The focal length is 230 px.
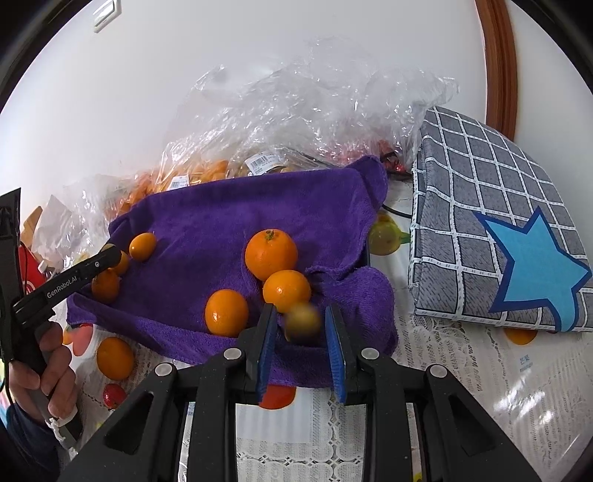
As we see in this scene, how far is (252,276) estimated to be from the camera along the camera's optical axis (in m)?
0.184

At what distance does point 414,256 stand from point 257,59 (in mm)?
403

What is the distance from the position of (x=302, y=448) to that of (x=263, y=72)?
1.595ft

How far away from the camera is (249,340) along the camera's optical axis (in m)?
0.088

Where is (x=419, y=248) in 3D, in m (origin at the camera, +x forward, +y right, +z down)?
(0.166, 0.095, -0.003)

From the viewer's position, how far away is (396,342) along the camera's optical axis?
0.436 ft

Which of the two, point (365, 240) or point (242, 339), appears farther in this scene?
point (365, 240)

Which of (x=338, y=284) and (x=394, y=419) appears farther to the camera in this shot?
(x=338, y=284)

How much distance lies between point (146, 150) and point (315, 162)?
40.2cm

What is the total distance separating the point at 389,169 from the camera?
278 mm

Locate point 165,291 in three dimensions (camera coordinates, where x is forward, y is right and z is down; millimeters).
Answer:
(197, -135, 39)

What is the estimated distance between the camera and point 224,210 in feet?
0.926

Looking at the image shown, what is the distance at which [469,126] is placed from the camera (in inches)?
8.93

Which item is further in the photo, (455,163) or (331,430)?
(455,163)

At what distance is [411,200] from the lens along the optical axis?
0.244 meters

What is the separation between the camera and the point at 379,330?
112 mm

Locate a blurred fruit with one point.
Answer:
(302, 320)

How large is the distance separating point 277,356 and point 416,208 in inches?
6.93
